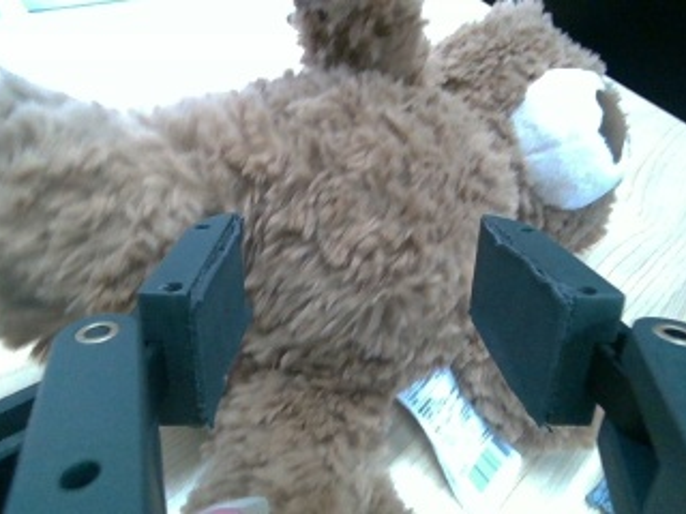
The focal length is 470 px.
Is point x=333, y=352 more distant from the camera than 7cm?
Yep.

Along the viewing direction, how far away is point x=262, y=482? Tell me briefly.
Looks like 12.8cm.

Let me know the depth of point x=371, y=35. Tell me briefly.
Roughly 15.7cm from the viewpoint.

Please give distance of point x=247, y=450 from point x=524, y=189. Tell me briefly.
Close to 15.7cm.

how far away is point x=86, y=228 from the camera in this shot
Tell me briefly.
About 11.7cm.

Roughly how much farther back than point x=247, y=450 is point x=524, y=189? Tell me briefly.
Depth difference is 7.6cm.

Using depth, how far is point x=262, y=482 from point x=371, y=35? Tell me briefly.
14.4cm

